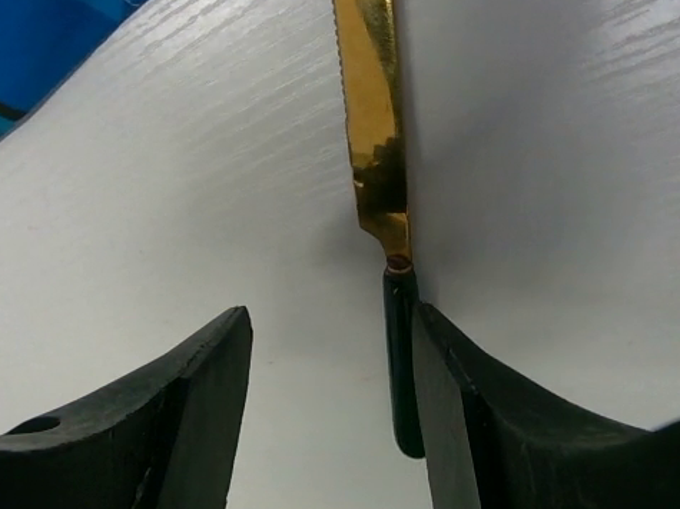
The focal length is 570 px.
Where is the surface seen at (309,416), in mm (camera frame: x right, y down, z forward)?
(-12, 64, 224)

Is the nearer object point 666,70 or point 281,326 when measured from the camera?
point 666,70

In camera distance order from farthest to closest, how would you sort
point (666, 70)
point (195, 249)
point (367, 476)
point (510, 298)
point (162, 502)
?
point (367, 476), point (195, 249), point (510, 298), point (666, 70), point (162, 502)

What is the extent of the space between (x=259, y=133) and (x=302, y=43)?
2.9cm

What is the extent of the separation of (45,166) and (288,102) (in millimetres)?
89

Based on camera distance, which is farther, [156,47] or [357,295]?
[357,295]

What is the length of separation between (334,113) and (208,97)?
0.035 m

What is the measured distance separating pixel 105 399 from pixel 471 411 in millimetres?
55

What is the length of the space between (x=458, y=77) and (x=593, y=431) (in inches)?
3.45

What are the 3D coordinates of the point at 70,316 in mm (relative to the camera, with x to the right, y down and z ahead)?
(-107, 25, 226)

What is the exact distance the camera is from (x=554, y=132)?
13.1cm

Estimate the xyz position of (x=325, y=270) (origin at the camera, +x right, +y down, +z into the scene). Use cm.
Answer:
(-0.4, 0.5, 17.6)

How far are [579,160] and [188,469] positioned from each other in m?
0.108

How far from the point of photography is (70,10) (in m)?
0.142

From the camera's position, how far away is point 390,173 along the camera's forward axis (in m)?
0.146

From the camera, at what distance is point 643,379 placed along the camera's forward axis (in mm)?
168

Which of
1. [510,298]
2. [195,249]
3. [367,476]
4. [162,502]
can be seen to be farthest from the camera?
[367,476]

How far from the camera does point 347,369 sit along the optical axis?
0.662 feet

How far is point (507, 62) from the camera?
0.124 meters

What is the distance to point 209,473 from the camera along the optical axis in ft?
0.344

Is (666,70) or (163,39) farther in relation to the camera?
(163,39)

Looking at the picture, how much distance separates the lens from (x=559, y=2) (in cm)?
11.4

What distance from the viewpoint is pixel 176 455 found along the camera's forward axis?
85 millimetres
